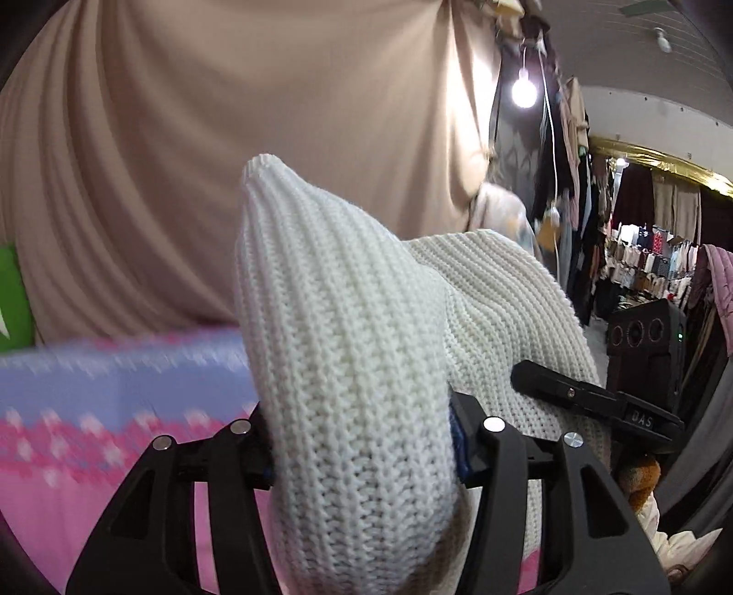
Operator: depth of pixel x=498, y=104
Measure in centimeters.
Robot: 91.2cm
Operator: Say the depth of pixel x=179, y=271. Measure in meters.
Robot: 0.498m
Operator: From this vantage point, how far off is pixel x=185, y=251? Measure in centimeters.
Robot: 48.4cm
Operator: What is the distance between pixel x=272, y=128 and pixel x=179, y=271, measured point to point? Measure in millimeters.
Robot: 348mm
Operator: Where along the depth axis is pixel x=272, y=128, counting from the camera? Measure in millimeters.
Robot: 449mm
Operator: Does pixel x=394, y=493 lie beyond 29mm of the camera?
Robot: yes
